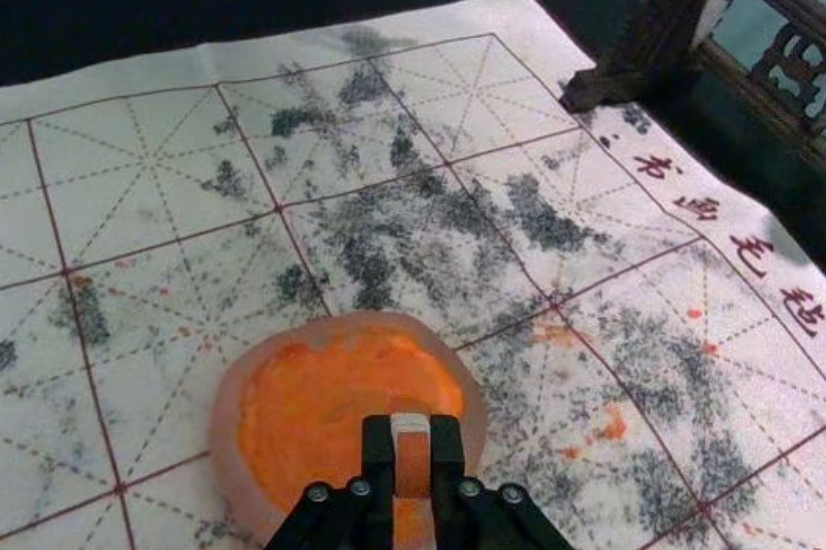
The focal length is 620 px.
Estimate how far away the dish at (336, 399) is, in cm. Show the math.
Actual span ~ 10.2 cm
Opposite edges: (210, 457), (468, 371)
Span in pixels = sqrt((468 - 210)**2 + (457 - 371)**2) = 272 px
Depth = focal length * actual span / span in pixels = 620 * 10.2 / 272 = 23.2 cm
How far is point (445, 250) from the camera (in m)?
0.302
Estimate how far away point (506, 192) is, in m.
0.332
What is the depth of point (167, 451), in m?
0.226
